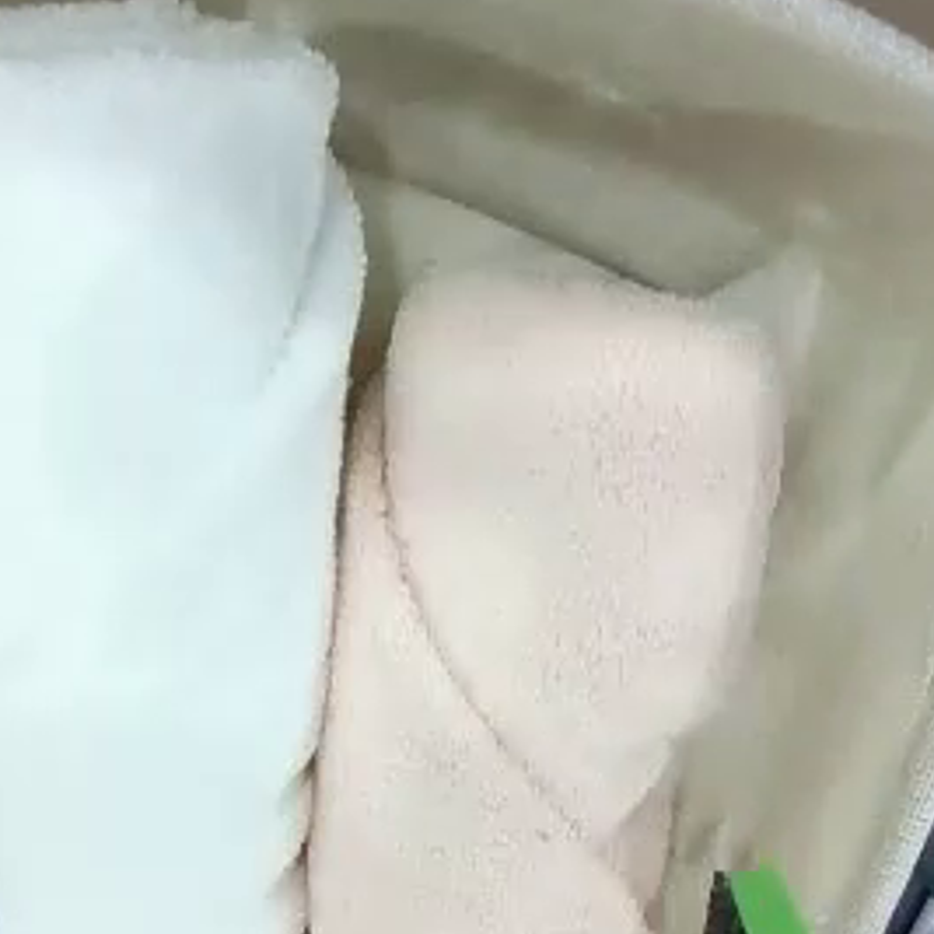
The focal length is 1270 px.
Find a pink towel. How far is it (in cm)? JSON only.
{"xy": [564, 439], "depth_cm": 19.5}
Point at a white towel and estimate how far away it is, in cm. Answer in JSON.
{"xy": [92, 264], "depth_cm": 15.9}
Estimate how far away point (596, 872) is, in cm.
21.8
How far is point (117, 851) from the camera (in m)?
0.194
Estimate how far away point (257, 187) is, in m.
0.166
